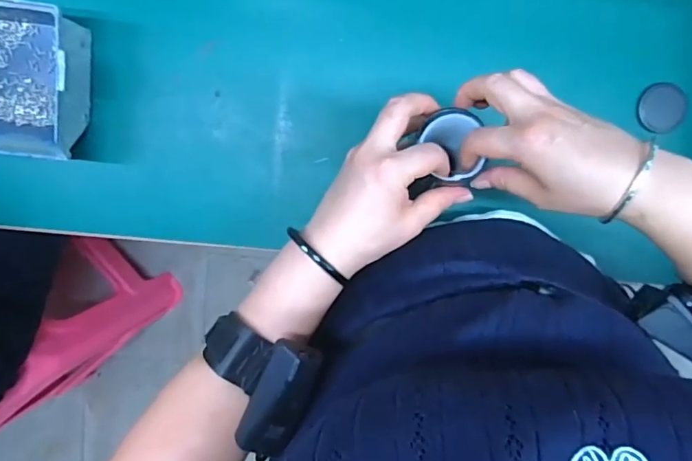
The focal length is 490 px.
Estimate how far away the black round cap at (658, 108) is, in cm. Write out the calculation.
Opposite edges: (660, 82), (660, 135)
True size: about 5.6 cm
Size in pixels = 135 - 82 = 53 px
Distance = focal length * true size / size in pixels = 490 * 5.6 / 53 = 51.8 cm
